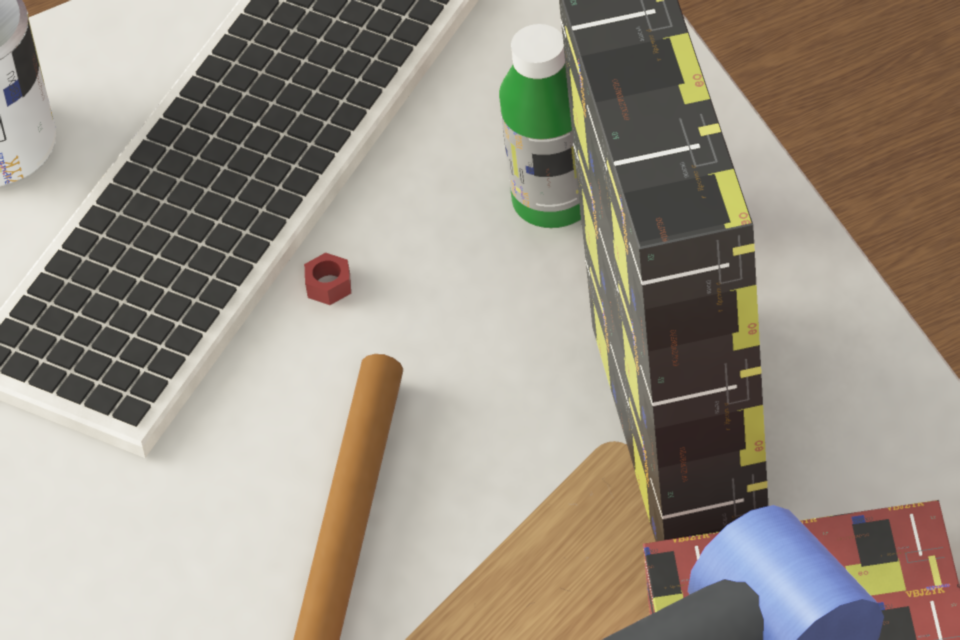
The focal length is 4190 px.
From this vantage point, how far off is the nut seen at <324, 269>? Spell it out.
two hundred forty-four centimetres
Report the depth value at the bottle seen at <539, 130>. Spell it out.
two hundred thirty-nine centimetres
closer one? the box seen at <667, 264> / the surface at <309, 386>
the box seen at <667, 264>
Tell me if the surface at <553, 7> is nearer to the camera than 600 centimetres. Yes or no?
yes
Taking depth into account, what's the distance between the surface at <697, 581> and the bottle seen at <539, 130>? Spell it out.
sixty-two centimetres
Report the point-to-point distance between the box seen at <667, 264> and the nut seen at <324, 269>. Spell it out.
forty centimetres
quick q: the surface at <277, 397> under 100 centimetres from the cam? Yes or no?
no
